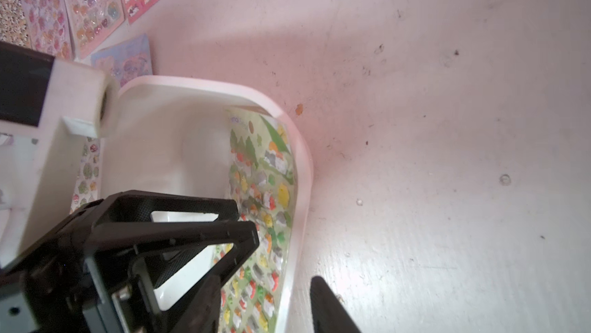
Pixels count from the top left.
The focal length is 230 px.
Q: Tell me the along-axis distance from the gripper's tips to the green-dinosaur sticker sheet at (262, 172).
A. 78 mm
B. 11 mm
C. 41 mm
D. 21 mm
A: A.
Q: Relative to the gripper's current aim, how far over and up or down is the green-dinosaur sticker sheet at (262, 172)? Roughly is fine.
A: Left 3 mm, then up 8 mm.
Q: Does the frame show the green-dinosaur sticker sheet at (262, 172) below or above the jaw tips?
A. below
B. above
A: B.
